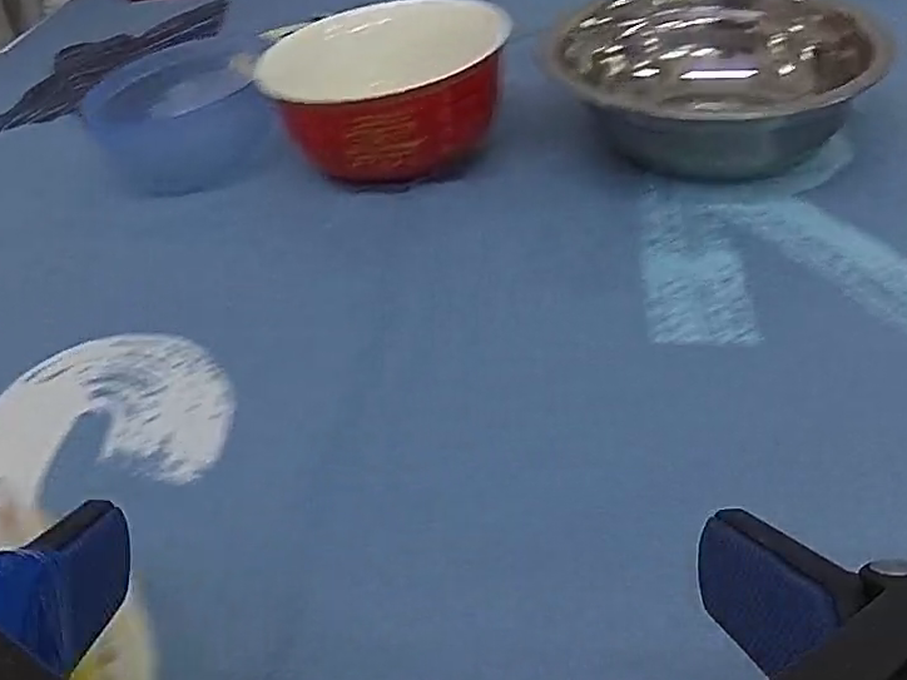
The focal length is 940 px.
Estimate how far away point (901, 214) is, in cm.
32.1
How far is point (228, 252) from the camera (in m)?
0.38
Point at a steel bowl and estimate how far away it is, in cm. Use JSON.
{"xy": [699, 80], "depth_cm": 39.5}
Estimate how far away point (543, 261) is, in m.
0.34
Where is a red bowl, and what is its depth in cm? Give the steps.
Pixel: (393, 109)
Edge pixels: (281, 112), (499, 73)
Size in the image = √((499 - 281)² + (112 - 73)²) = 221 px
Real size ≈ 8.8 cm
Depth = focal length · real size / size in the image = 940 · 8.8 / 221 = 37.4 cm
